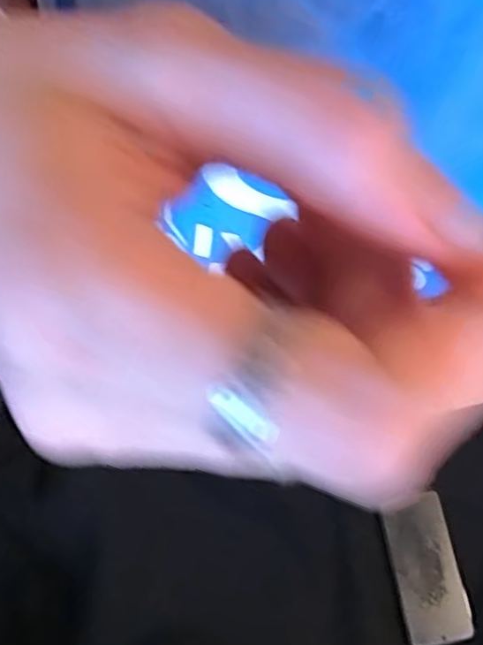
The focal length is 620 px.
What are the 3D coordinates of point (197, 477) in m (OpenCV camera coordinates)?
(-0.049, 0.173, 0.697)

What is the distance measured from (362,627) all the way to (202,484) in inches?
8.88

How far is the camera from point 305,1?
0.152 metres

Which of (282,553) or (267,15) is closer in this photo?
(267,15)

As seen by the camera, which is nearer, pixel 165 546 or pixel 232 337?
pixel 232 337

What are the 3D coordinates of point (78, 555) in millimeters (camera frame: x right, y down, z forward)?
(-175, 250, 676)

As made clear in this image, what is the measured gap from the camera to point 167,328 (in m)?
0.078

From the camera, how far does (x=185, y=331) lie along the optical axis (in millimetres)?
78

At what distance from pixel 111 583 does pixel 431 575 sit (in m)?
0.350

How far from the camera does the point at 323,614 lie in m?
0.643

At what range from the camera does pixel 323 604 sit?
0.646m

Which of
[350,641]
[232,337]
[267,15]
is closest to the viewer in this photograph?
[232,337]

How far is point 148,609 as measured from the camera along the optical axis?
648 mm

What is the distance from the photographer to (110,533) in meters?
0.682

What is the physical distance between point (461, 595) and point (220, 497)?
0.288m

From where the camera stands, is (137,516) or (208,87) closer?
(208,87)

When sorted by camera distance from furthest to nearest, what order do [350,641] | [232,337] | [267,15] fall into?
[350,641] > [267,15] > [232,337]

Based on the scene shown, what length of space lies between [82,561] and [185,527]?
0.115 m

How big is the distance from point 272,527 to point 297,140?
620mm

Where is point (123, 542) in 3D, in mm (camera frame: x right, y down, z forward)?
(-127, 238, 676)

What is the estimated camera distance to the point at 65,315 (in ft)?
0.259

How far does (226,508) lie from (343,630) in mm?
174

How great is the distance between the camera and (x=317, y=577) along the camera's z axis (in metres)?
0.650
